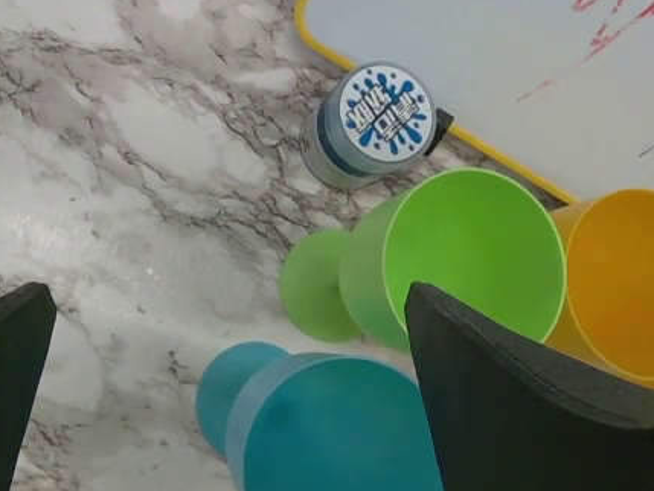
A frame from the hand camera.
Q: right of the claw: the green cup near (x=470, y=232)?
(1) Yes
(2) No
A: (1)
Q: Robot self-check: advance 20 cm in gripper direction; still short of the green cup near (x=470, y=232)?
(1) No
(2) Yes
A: (1)
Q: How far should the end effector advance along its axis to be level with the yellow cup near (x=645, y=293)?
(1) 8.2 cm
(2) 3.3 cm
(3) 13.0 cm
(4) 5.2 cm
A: (1)
